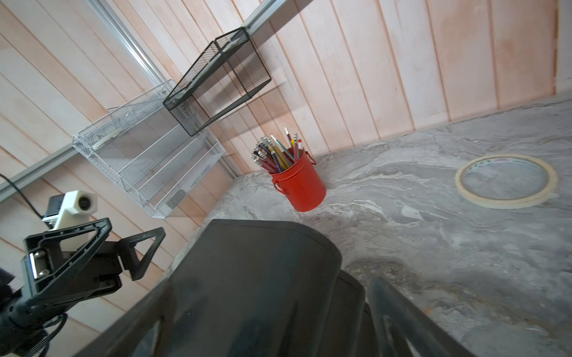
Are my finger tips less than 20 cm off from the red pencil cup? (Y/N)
N
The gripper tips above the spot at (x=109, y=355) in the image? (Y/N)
Y.
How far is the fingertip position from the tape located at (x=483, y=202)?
33.1 cm.
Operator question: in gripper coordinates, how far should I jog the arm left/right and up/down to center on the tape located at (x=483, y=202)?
Right: 28.0 cm; down: 6.2 cm.
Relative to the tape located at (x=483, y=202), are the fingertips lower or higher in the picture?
Lower.
